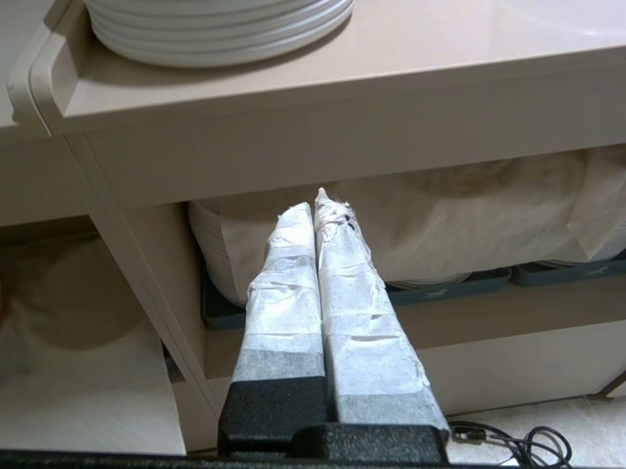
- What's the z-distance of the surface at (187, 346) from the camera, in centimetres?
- 56 cm.
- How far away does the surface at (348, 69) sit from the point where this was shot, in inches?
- 12 in.
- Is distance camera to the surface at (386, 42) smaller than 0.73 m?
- Yes.
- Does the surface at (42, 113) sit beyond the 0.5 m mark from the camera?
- No.
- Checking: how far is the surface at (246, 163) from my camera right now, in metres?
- 0.34 m.
